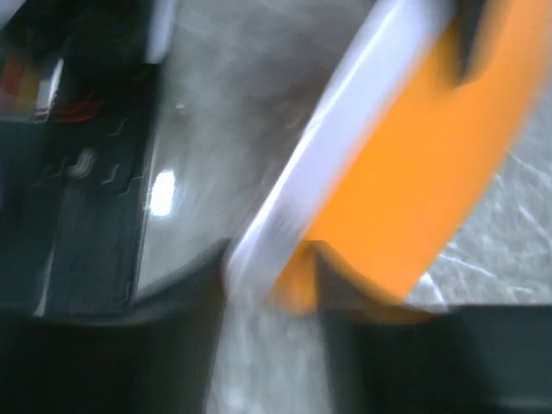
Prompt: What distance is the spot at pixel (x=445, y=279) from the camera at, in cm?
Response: Roughly 32.9 centimetres from the viewpoint.

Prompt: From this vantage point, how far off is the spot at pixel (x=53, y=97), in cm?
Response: Close to 27.6 centimetres.

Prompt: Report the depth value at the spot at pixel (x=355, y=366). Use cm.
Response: The spot at pixel (x=355, y=366) sits about 6.4 centimetres away.

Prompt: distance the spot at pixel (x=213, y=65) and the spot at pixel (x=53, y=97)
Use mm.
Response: Around 136 millimetres.

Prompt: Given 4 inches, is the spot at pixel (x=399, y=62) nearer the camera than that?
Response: No.

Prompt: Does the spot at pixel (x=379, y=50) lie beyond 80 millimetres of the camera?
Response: Yes.

